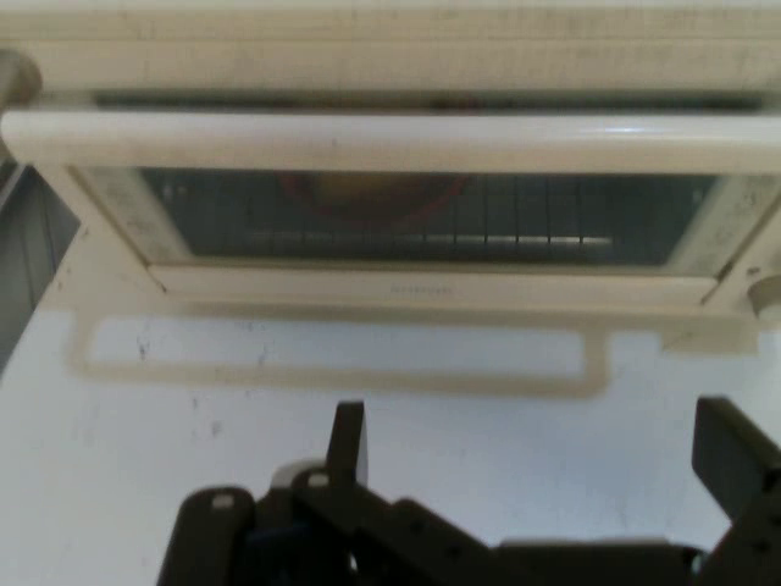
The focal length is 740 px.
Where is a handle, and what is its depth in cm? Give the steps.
Position in the image: (421, 143)
Edges: (390, 115), (390, 170)
Span in the image = 170 − 115 = 55 px
Real span ≈ 2.2 cm
Depth = focal length × real span ÷ span in the image = 740 × 2.2 ÷ 55 = 29.6 cm
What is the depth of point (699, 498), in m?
0.506
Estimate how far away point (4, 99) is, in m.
0.326
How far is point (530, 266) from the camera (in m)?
0.496
